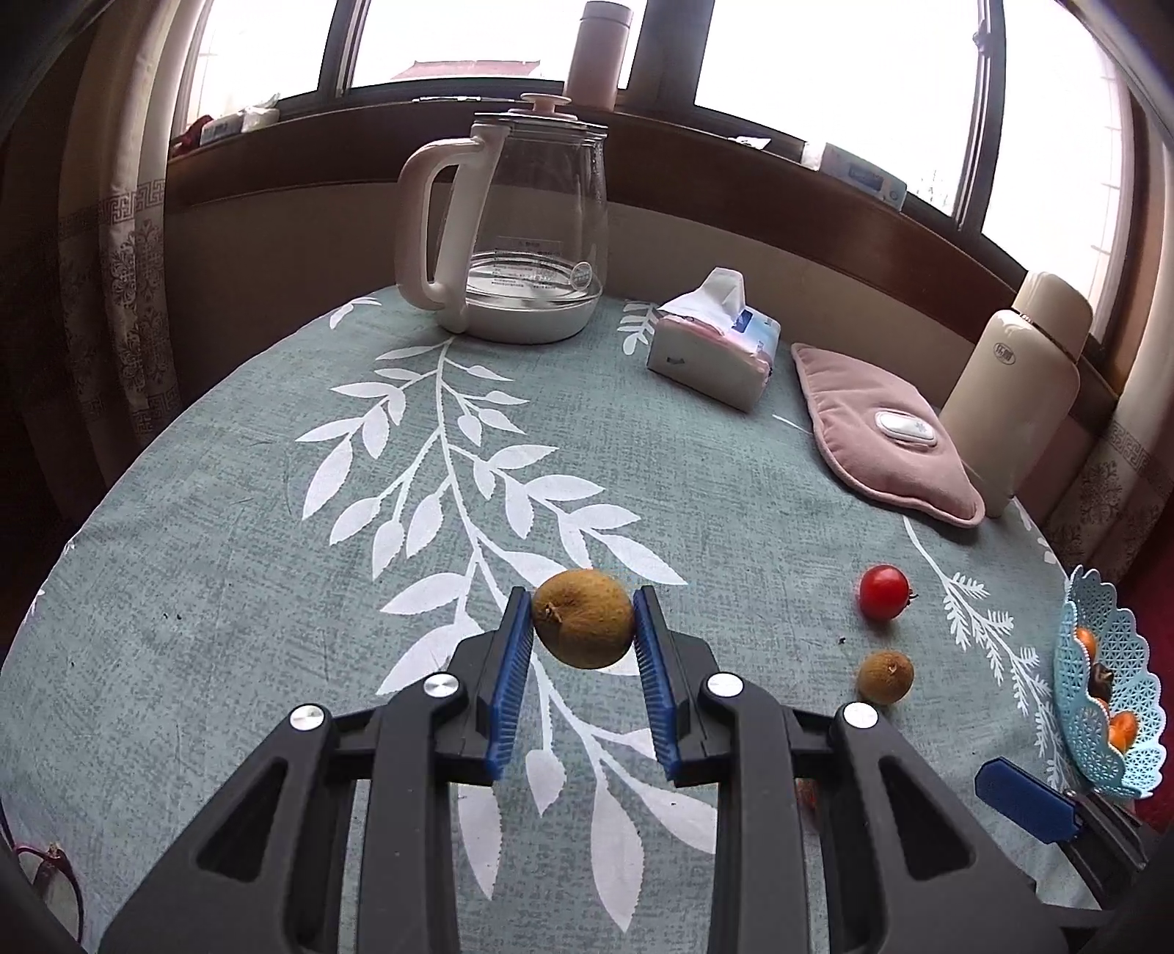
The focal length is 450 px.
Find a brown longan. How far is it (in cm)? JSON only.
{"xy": [584, 618], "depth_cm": 10.9}
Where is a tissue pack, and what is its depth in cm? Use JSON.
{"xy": [712, 352], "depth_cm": 31.8}
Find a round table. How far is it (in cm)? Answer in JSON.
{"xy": [221, 587], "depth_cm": 13.9}
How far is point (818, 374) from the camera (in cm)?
37.3
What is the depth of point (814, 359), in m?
0.395
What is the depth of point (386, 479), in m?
0.204
